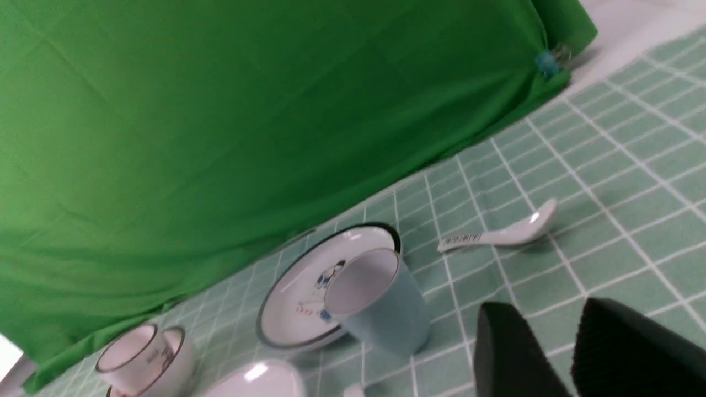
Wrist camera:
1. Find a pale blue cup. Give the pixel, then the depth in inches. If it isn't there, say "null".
x=380, y=304, 15 in
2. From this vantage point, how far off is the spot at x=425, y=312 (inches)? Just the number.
16
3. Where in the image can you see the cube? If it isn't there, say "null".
null
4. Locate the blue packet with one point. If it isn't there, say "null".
null
